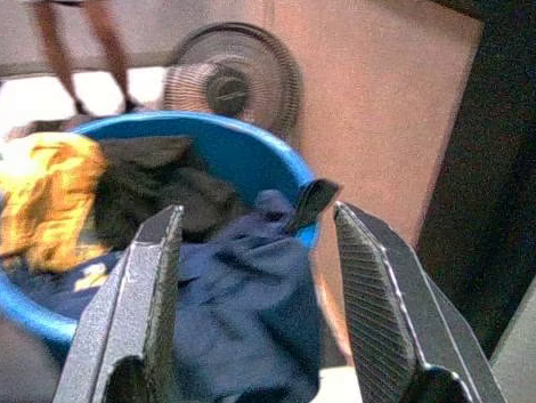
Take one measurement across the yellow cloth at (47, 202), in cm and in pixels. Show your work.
Physical size ≈ 14.3 cm
Endpoints: (47, 133), (47, 269)
Size in pixels = 269 - 133 = 136 px
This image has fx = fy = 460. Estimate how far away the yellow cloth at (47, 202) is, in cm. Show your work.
Depth = focal length * physical size / size in pixels = 460 * 14.3 / 136 = 48.4 cm
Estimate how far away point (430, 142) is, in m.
0.62
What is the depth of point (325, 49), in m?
0.92
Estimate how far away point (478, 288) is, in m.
0.47
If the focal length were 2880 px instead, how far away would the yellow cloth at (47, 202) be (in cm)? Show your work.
Depth = focal length * physical size / size in pixels = 2880 * 14.3 / 136 = 302.8 cm
